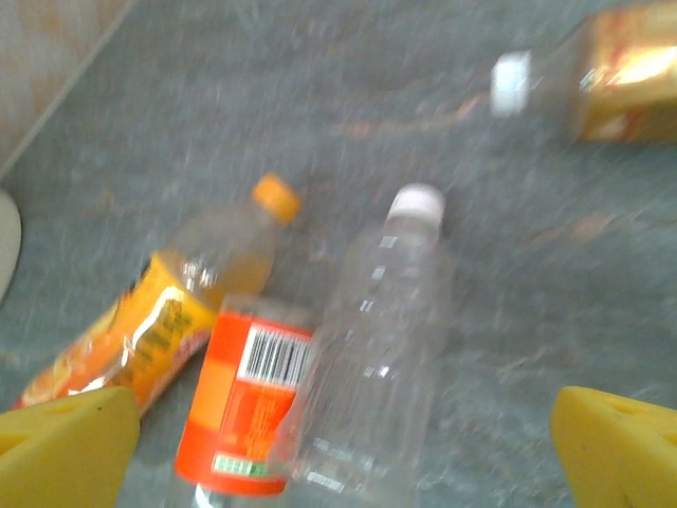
[request] From the camera's view, which side of the gripper is the juice bottle at (159, 318) on, left or right?
[A] left [B] right
[reply] A
[request] In an unaltered print of this photo, which half, left or right, should you tell a friend to check for the juice bottle at (159, 318)?
[A] right [B] left
[reply] B
[request] If the gripper ignored the item closer to the image's top edge, which of the juice bottle at (159, 318) or the orange-banded bottle at (249, 407) would it pick?
[A] the orange-banded bottle [B] the juice bottle
[reply] A
